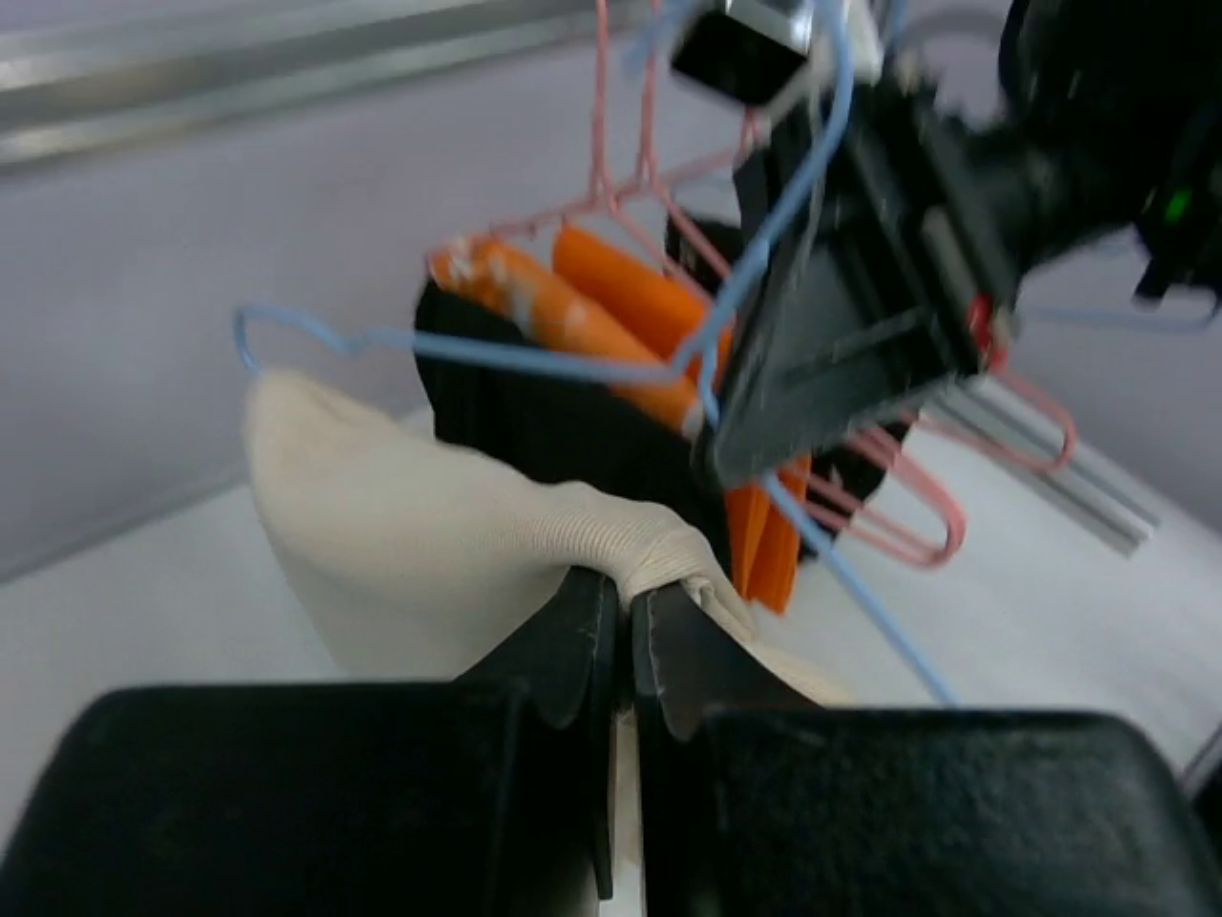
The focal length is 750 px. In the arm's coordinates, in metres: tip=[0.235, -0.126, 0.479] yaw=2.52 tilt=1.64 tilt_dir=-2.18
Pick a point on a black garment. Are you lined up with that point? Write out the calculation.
Black garment: pixel (562, 430)
Spot straight below the gripper: below the picture
Gap right in the picture ≈ -0.031 m
Gap up in the picture ≈ 0.222 m
Picture right, in the arm's axes = (cos(yaw), sin(yaw)) = (cos(2.52), sin(2.52)) = (-0.813, 0.582)
Picture up, in the arm's axes = (-sin(yaw), cos(yaw)) = (-0.582, -0.813)
Move = gap right × picture right + gap up × picture up = -0.031 × (-0.813, 0.582) + 0.222 × (-0.582, -0.813) = (-0.104, -0.199) m
Target = tip + move = (0.235, -0.126) + (-0.104, -0.199) = (0.131, -0.325) m
Length of the move = √((-0.104)² + (-0.199)²) = 0.225 m
Lined up (within 0.02 m)? 0.225 ≥ 0.02, so no
